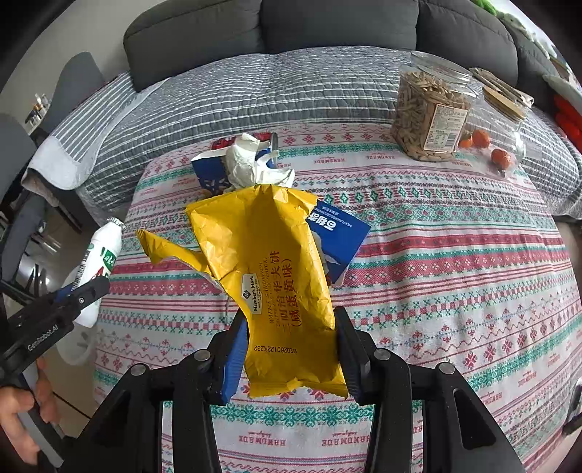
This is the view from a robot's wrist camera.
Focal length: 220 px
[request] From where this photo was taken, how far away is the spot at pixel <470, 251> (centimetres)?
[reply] 19 centimetres.
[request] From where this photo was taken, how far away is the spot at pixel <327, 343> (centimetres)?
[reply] 10 centimetres.
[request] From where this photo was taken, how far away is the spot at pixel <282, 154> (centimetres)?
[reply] 29 centimetres.
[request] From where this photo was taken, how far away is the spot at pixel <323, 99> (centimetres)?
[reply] 30 centimetres.
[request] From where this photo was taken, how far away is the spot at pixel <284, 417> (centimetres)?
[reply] 15 centimetres.
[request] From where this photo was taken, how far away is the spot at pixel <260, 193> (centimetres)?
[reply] 11 centimetres.
